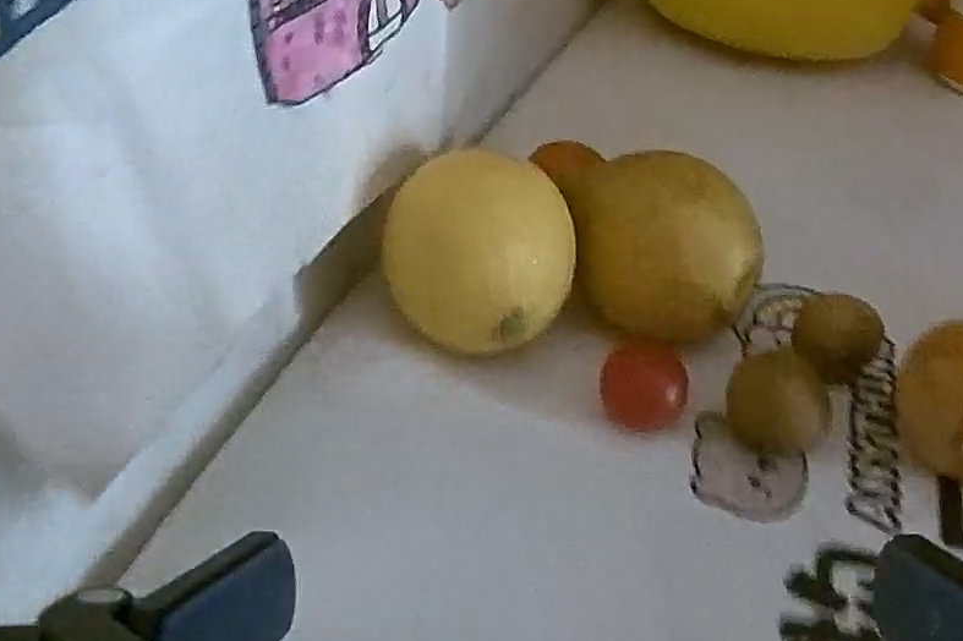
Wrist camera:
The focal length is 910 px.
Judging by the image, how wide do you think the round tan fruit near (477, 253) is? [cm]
That'd be about 5.3 centimeters.

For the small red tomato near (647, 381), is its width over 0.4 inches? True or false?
true

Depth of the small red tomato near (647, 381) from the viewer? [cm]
Approximately 24.3 centimeters.

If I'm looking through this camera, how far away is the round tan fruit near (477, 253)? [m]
It's 0.241 meters away.

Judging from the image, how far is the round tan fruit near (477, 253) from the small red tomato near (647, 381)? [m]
Roughly 0.057 meters in a straight line.

